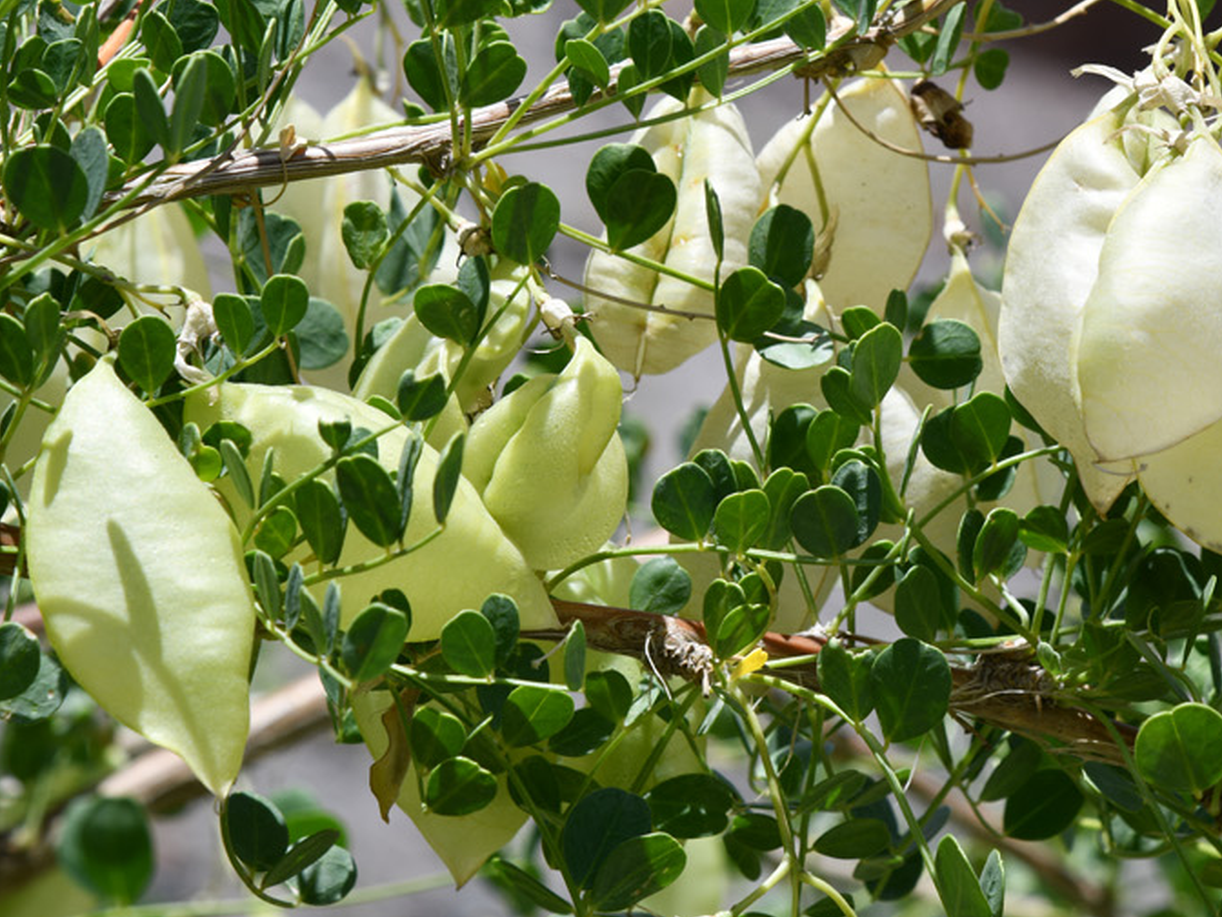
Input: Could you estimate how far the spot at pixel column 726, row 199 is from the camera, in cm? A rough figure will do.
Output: About 41 centimetres
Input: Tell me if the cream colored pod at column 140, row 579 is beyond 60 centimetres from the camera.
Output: No
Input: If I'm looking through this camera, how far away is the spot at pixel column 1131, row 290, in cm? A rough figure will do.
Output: About 33 centimetres
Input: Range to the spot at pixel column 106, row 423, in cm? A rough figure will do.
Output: About 32 centimetres
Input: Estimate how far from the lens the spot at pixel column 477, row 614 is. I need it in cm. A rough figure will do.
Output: About 34 centimetres
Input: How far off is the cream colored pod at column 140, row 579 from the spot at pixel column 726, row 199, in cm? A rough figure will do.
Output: About 12 centimetres
